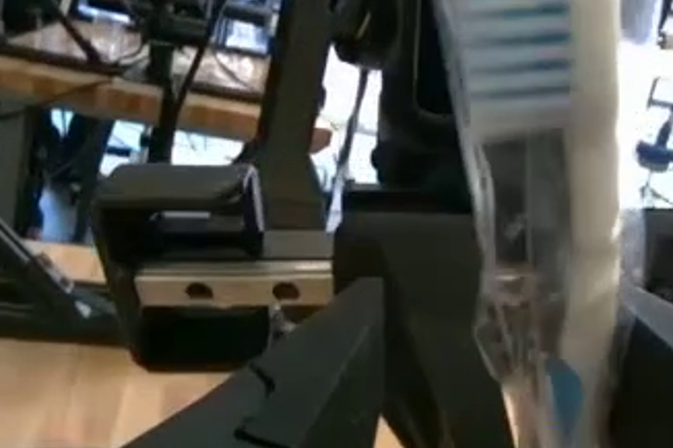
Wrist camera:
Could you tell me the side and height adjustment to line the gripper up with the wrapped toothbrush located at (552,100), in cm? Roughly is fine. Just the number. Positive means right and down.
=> (0, -4)
